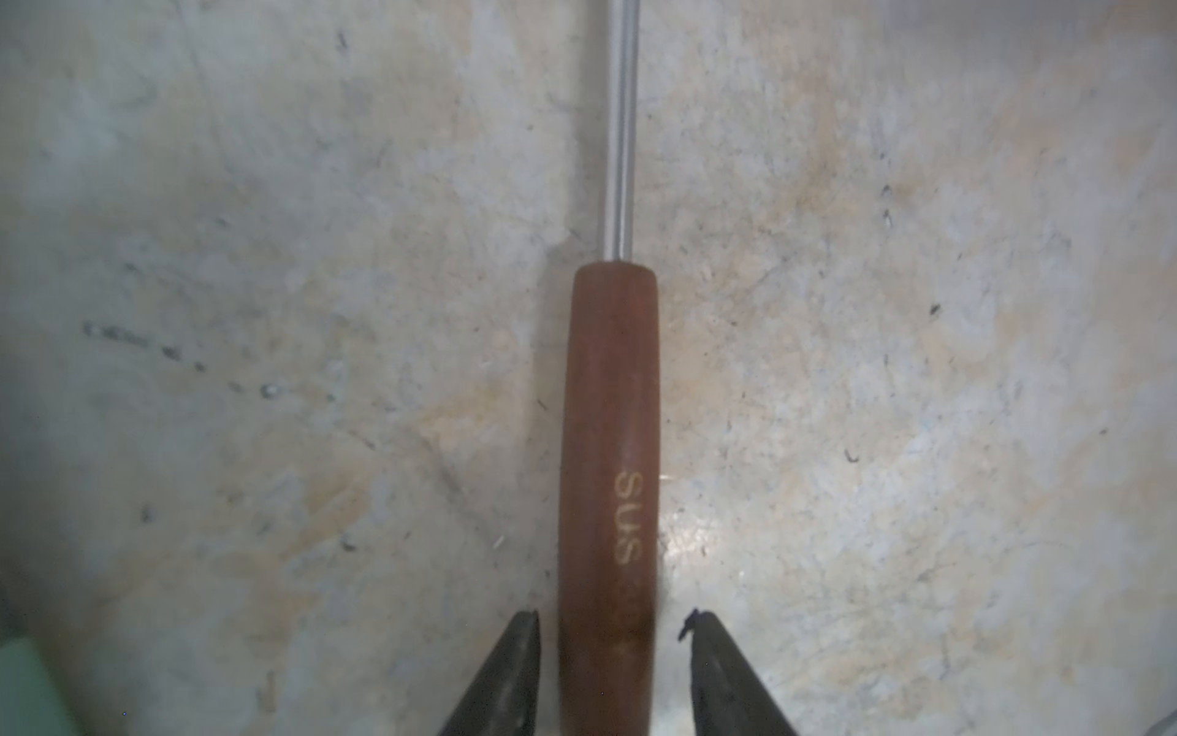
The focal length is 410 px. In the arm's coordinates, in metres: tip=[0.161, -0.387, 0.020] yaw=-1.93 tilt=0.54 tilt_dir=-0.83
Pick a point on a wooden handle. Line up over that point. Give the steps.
Wooden handle: at (610, 389)
Going straight down, the gripper lands at: (603, 623)
Offset right in the picture: about -0.002 m
Offset up in the picture: about 0.050 m
Picture right, in the arm's axes = (cos(yaw), sin(yaw)) = (cos(-1.93), sin(-1.93)) = (-0.352, -0.936)
Picture up, in the arm's axes = (-sin(yaw), cos(yaw)) = (0.936, -0.352)
Move = offset right * picture right + offset up * picture up = -0.002 * (-0.352, -0.936) + 0.050 * (0.936, -0.352) = (0.048, -0.016) m
New position = tip + move = (0.161, -0.387) + (0.048, -0.016) = (0.209, -0.403) m
Length of the move = sqrt(0.048^2 + (-0.016)^2) = 0.051 m
Lined up to begin with (within 0.02 m)? 0.051 >= 0.02, so no
